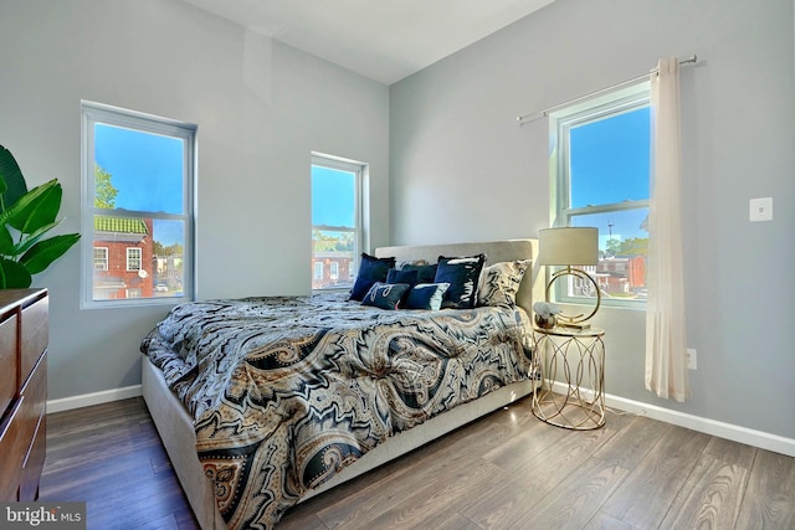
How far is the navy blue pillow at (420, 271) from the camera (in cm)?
293.8
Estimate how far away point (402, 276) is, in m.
2.921
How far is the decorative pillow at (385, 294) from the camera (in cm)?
267.8
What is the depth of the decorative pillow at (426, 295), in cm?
258.0
